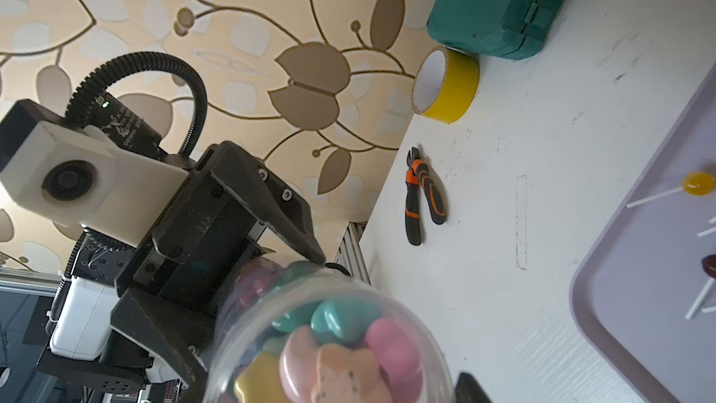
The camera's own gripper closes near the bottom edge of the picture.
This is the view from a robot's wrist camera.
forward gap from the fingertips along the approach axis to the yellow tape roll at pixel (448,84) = 0.40 m
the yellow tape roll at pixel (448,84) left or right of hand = right
